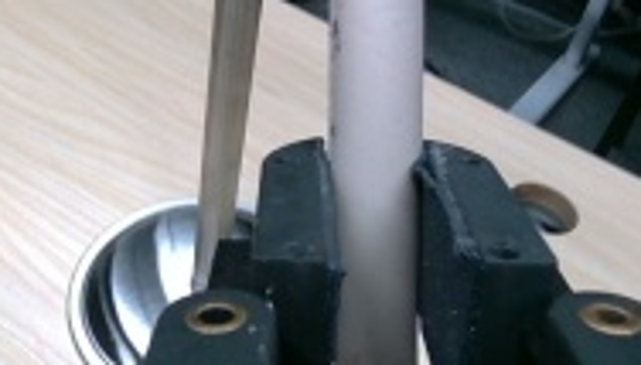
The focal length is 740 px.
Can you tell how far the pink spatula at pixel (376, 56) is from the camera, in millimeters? 93 mm.
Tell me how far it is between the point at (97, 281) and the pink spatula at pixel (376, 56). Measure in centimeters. About 34.2 cm, straight-line.
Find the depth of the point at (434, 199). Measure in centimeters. Maybe 9.1 cm.
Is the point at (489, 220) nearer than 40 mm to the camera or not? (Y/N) N
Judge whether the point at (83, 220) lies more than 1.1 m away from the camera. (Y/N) N
